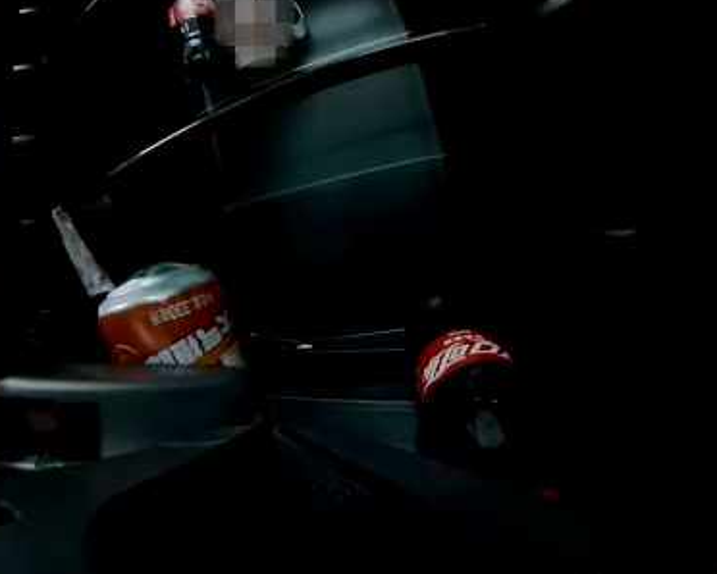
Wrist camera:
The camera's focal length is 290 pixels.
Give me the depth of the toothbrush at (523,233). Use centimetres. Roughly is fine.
There isn't a toothbrush in this view.
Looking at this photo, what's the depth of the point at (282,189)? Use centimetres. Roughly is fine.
33 centimetres
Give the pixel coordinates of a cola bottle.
(461,374)
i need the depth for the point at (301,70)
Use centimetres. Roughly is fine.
30 centimetres
